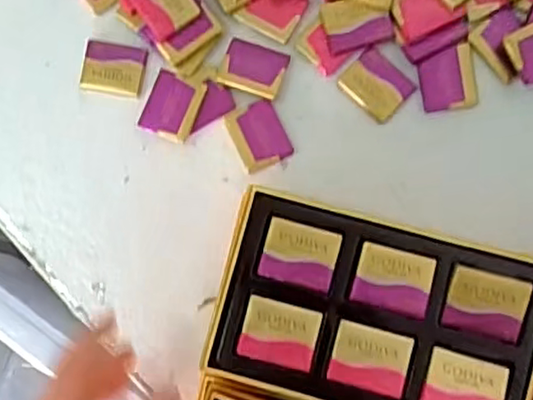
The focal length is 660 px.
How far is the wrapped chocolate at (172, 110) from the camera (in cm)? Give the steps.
Endpoints: (182, 79), (160, 136)
Actual size ≈ 3.9 cm
Apparent size = √((182 - 160)² + (136 - 79)²) = 61 px
Distance from the camera = focal length · actual size / apparent size = 660 · 3.9 / 61 = 42.2 cm
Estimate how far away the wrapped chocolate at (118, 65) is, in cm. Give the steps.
Endpoints: (82, 62), (144, 73)
Actual size ≈ 4.0 cm
Apparent size = √((144 - 82)² + (73 - 62)²) = 63 px
Distance from the camera = focal length · actual size / apparent size = 660 · 4.0 / 63 = 41.9 cm
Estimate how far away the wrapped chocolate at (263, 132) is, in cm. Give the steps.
Endpoints: (245, 107), (273, 164)
Actual size ≈ 4.0 cm
Apparent size = √((273 - 245)² + (164 - 107)²) = 64 px
Distance from the camera = focal length · actual size / apparent size = 660 · 4.0 / 64 = 41.2 cm
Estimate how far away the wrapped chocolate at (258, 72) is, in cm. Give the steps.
Endpoints: (223, 58), (283, 78)
Actual size ≈ 3.9 cm
Apparent size = √((283 - 223)² + (78 - 58)²) = 63 px
Distance from the camera = focal length · actual size / apparent size = 660 · 3.9 / 63 = 40.9 cm
